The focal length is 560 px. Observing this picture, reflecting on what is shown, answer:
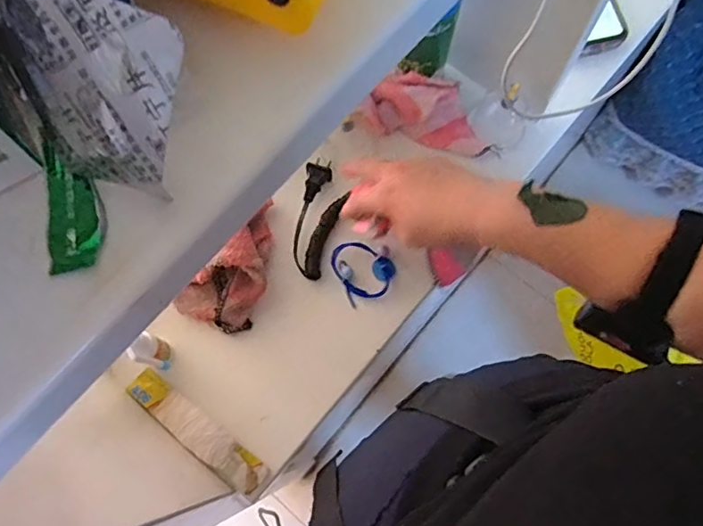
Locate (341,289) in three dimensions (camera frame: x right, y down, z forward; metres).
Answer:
(-0.010, 0.029, 0.553)

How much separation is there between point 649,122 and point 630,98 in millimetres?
73

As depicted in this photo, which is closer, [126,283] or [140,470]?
[126,283]

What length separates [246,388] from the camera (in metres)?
0.530

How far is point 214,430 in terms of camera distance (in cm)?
50.8

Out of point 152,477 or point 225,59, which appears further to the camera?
point 152,477

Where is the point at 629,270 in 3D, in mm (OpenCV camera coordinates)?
(187, 7, 378)

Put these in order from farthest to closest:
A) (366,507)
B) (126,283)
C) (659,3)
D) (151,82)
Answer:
(659,3) > (366,507) > (126,283) > (151,82)

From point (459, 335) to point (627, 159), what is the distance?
0.626 meters

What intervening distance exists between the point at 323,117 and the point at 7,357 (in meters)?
0.114

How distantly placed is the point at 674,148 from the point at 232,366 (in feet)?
3.998

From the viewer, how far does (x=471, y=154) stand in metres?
0.587

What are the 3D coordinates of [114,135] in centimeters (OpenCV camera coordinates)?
(-5.7, -3.0, 13.7)

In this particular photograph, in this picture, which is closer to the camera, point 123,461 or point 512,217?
point 512,217

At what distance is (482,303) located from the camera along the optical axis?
4.456 feet

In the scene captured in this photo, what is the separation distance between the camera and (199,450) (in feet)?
1.645

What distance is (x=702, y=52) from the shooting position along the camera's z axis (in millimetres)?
1099

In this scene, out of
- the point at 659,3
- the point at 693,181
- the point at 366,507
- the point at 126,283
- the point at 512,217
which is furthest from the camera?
the point at 693,181

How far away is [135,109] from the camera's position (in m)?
0.133

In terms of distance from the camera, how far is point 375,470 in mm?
366

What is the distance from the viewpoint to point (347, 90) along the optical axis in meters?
0.186

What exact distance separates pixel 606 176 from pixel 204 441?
4.532 feet

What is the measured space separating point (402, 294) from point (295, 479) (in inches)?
31.73
